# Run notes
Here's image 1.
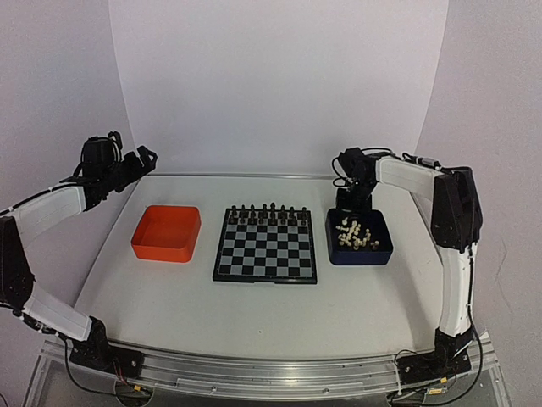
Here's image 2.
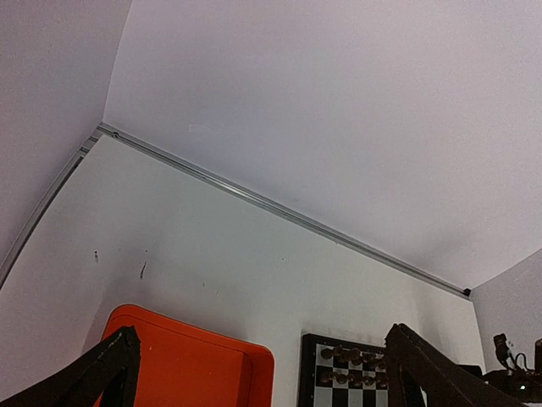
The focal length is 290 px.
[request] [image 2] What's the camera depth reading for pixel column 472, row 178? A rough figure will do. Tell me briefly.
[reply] About 18 inches from the camera.
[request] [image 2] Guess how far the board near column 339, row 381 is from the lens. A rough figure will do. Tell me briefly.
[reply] I'd estimate 14 inches.
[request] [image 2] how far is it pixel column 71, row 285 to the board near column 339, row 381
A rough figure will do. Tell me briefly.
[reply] That's roughly 15 inches.
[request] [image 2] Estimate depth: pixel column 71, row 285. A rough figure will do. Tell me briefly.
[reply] Somewhere near 11 inches.
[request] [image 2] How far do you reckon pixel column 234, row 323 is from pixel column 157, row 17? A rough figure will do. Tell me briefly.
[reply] Just about 16 inches.
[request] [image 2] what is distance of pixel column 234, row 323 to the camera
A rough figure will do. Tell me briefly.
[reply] That's 14 inches.
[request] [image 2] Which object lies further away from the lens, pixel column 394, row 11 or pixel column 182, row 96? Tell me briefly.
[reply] Looks like pixel column 182, row 96.
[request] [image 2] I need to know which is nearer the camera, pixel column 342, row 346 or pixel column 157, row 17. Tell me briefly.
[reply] The nearer one is pixel column 157, row 17.
